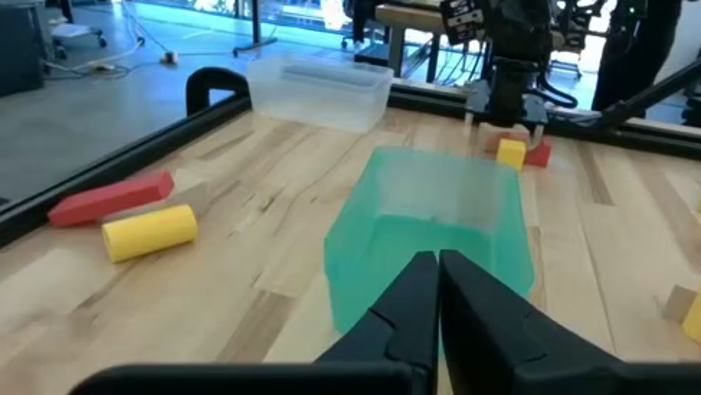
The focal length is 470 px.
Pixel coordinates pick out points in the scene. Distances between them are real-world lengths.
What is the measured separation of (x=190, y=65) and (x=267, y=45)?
0.95 metres

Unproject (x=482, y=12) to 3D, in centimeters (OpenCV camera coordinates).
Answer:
(15.4, -21.5, 52.5)

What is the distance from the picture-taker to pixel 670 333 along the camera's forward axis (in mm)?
322

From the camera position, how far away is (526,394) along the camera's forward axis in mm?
52

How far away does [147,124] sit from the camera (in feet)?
9.49

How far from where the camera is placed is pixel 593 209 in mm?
483

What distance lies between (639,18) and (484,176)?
1675 millimetres

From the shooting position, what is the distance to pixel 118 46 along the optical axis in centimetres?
427.5

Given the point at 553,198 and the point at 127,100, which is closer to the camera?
the point at 553,198

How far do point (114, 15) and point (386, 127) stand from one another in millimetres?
5491

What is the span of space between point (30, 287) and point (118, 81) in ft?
12.08

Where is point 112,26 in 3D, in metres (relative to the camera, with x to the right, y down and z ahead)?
(-2.349, -1.701, 4.819)

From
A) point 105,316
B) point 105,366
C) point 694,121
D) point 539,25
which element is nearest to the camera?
point 105,366

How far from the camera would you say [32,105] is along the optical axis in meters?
3.04

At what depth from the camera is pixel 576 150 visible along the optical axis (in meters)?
0.64

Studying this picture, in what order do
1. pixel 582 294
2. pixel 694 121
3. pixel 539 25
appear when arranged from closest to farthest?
pixel 582 294 → pixel 539 25 → pixel 694 121

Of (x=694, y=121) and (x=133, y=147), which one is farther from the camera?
(x=694, y=121)

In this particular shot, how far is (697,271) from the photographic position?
392 mm

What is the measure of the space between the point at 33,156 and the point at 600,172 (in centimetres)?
264.1

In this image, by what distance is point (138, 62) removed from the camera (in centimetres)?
402.0

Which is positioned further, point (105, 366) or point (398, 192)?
point (398, 192)

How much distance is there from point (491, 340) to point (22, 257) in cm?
39.1

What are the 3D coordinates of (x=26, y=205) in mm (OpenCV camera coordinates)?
(-256, 6, 392)
